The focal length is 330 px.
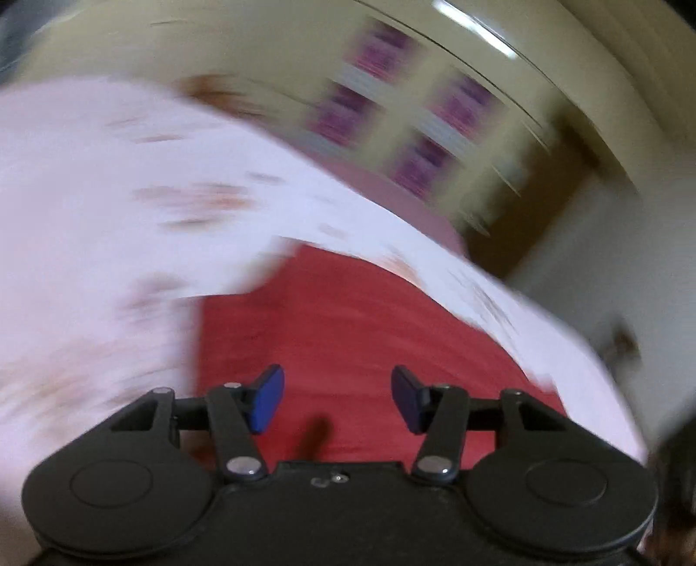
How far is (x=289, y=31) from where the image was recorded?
5.880 ft

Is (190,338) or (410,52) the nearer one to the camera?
(190,338)

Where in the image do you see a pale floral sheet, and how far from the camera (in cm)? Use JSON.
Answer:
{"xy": [95, 182], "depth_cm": 30.0}

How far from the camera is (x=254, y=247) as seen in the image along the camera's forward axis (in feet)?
1.226

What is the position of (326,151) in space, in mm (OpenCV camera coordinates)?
(-121, -1101, 2337)

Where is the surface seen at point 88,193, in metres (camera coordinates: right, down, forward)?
(-0.297, -0.118, 0.281)

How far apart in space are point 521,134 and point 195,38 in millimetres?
2308

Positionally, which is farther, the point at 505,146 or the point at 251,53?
the point at 505,146

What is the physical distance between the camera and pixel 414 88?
6.544 ft

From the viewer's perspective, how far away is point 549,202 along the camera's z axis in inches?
104.86

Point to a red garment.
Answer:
(348, 331)

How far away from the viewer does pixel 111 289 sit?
0.229m

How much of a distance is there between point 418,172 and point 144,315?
8.060 ft

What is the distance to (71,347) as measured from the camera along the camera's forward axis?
0.569ft

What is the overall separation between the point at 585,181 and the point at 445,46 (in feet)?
6.384

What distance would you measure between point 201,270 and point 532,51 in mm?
2732

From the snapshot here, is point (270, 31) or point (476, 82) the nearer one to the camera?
point (270, 31)

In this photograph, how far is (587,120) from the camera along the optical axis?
1.837m

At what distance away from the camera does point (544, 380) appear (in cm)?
57.6
